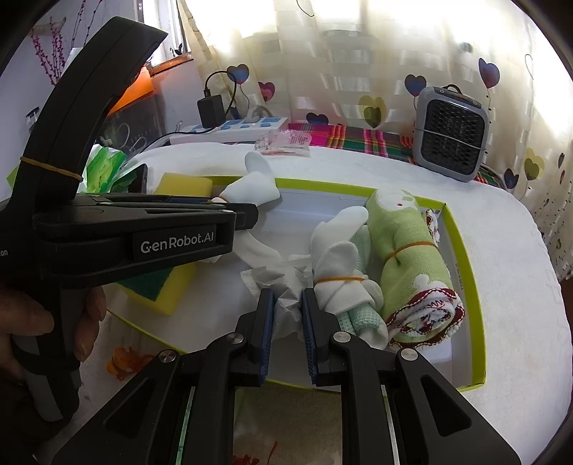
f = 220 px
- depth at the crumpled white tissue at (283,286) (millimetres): 120
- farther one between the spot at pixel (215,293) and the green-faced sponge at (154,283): spot at pixel (215,293)
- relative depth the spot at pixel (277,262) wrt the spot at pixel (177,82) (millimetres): -255
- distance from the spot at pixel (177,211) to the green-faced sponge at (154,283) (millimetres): 78
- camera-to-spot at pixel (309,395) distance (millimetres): 103
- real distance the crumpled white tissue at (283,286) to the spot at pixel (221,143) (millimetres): 326
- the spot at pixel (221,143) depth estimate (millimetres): 354
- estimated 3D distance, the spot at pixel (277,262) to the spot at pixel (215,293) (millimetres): 50
